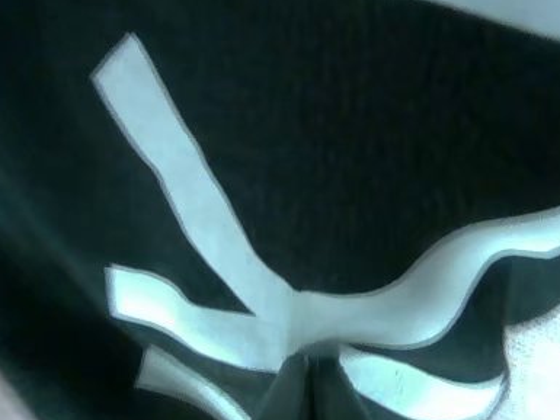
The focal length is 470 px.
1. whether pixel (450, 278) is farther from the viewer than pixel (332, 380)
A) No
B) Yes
B
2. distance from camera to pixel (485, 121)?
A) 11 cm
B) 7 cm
A
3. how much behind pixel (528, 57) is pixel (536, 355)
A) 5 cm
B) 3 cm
B
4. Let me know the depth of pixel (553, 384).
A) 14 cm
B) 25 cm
A
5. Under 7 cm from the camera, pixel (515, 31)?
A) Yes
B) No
B
